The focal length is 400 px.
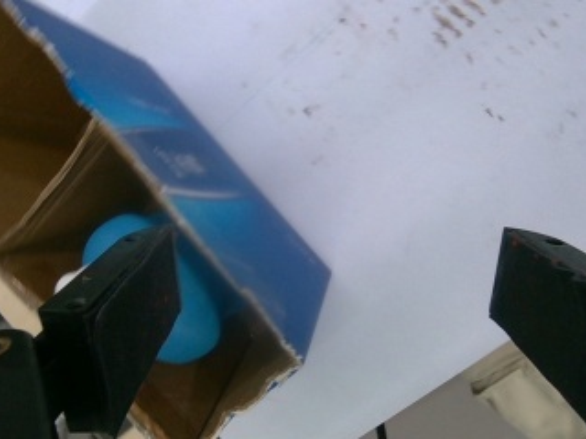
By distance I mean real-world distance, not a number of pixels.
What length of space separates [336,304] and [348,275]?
0.03 metres

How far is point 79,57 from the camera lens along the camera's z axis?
22.3cm

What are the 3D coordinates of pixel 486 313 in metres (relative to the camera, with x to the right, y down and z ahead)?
(0.165, 0.081, 0.337)

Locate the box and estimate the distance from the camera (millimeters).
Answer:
(237, 227), 241 millimeters

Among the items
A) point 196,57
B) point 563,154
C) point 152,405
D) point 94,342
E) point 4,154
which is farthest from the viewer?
point 196,57

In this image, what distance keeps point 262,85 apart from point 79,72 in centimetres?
16.2

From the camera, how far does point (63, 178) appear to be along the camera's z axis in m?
0.22

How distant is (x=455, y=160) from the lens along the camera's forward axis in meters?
0.33

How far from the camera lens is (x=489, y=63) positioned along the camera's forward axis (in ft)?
1.02

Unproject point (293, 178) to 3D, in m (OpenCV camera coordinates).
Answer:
(0.001, -0.036, 0.348)

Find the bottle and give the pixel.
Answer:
(189, 310)

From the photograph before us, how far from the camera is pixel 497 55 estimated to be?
0.31 metres

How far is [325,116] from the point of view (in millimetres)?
337

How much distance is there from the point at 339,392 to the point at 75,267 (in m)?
0.25

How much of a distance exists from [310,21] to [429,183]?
0.17 meters

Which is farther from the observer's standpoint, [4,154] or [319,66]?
[319,66]

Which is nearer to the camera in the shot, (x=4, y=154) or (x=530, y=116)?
(x=4, y=154)

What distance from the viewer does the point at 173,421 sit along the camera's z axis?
0.23 m

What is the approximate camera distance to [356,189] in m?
0.34
